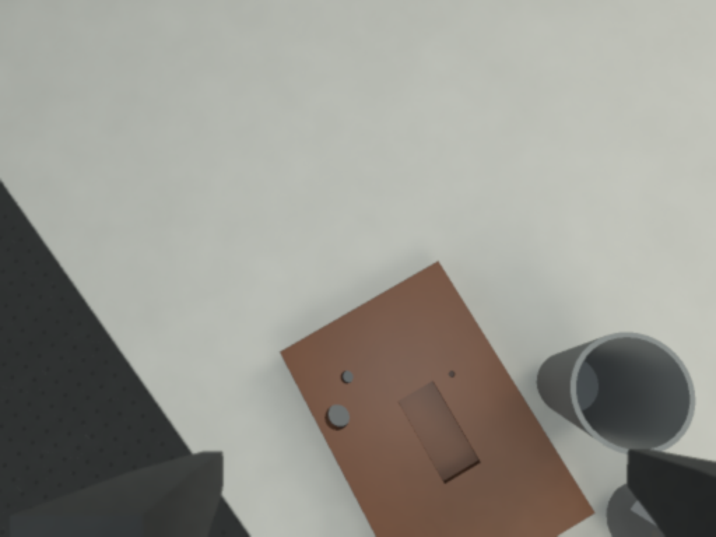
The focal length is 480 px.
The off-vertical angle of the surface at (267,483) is 90 degrees.
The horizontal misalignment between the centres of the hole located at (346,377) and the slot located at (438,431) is 78 millimetres.
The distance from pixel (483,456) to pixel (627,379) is 113 millimetres.
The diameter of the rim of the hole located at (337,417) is 18 millimetres.
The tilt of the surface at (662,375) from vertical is 6 degrees.
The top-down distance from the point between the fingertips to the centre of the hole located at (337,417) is 51 millimetres.
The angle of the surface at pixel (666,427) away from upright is 6 degrees.
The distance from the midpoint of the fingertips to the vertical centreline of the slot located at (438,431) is 36 millimetres.
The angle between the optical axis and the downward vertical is 11 degrees.
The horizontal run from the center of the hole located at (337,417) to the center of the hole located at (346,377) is 30 millimetres.
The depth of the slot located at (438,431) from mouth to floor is 10 millimetres.
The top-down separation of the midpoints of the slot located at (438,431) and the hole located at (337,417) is 75 millimetres.
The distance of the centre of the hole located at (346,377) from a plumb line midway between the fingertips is 44 millimetres.
